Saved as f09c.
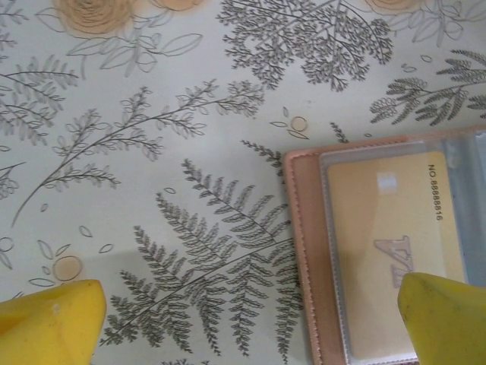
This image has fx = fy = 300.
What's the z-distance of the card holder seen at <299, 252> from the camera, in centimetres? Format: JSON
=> {"answer_cm": 13}
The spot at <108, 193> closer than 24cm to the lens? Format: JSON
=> {"answer": true}
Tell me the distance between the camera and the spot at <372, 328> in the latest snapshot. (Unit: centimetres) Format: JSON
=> {"answer_cm": 13}
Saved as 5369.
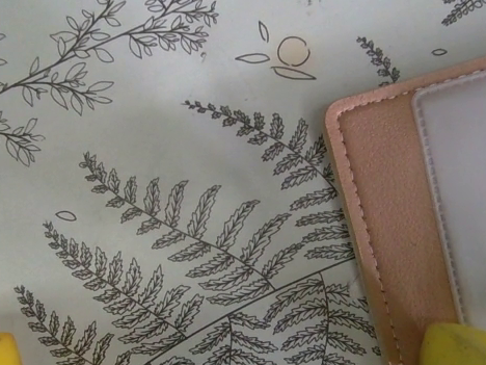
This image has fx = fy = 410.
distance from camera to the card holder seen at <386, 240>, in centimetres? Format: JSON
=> {"answer_cm": 10}
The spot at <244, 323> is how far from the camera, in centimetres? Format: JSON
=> {"answer_cm": 10}
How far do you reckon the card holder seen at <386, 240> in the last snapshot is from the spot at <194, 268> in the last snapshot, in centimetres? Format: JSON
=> {"answer_cm": 5}
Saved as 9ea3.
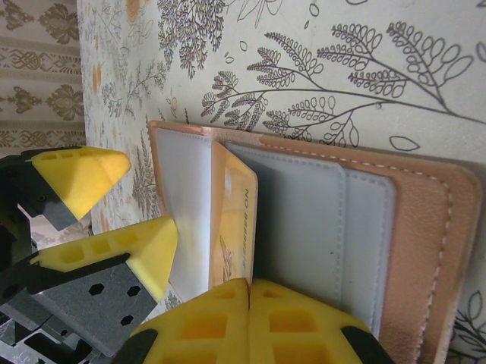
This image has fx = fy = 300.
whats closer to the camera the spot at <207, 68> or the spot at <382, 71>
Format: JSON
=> {"answer": "spot at <382, 71>"}
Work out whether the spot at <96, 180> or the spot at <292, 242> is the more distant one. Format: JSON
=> {"answer": "spot at <96, 180>"}
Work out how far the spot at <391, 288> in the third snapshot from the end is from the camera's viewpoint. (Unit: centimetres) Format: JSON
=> {"answer_cm": 13}
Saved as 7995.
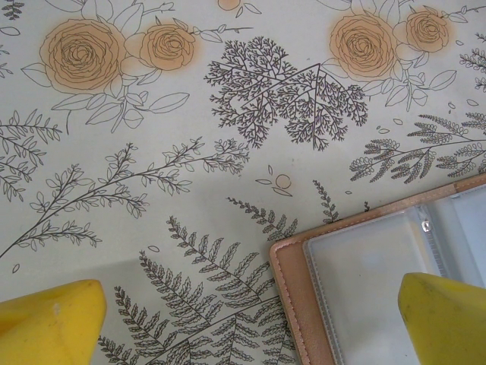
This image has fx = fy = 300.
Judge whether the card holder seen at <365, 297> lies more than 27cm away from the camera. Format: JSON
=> {"answer": false}
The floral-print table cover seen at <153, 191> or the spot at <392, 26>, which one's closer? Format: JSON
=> {"answer": "floral-print table cover seen at <153, 191>"}
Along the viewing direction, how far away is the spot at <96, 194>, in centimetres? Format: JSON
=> {"answer_cm": 13}
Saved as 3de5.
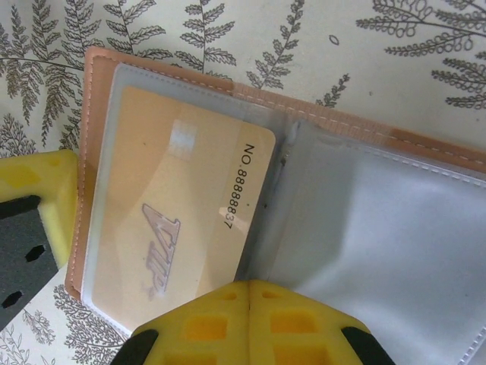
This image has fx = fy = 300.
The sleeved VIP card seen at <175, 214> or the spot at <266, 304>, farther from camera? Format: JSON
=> {"answer": "sleeved VIP card seen at <175, 214>"}
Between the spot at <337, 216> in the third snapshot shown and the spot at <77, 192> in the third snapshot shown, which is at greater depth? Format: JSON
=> {"answer": "spot at <77, 192> in the third snapshot shown"}
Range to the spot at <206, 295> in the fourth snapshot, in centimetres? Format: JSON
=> {"answer_cm": 13}
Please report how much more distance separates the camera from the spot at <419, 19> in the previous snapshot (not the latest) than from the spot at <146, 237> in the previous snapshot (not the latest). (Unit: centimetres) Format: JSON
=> {"answer_cm": 4}
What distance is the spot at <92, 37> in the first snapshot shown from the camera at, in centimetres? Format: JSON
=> {"answer_cm": 14}
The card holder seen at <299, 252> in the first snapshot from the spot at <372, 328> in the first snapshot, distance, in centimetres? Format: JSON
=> {"answer_cm": 5}
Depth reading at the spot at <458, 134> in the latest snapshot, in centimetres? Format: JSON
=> {"answer_cm": 7}
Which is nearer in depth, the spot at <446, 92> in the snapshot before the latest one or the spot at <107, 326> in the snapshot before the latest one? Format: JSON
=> {"answer": "spot at <107, 326> in the snapshot before the latest one"}
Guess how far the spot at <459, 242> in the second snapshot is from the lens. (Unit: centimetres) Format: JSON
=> {"answer_cm": 10}
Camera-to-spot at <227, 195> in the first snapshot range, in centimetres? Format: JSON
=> {"answer_cm": 14}
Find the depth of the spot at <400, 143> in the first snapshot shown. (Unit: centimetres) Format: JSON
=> {"answer_cm": 14}
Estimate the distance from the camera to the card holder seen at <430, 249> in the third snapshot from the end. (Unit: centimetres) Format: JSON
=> {"answer_cm": 6}
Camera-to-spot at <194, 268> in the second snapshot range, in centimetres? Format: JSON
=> {"answer_cm": 10}
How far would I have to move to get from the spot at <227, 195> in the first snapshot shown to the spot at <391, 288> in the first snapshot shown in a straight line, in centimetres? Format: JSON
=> {"answer_cm": 8}
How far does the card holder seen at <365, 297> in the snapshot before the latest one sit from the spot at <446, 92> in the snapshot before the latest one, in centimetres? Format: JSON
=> {"answer_cm": 12}
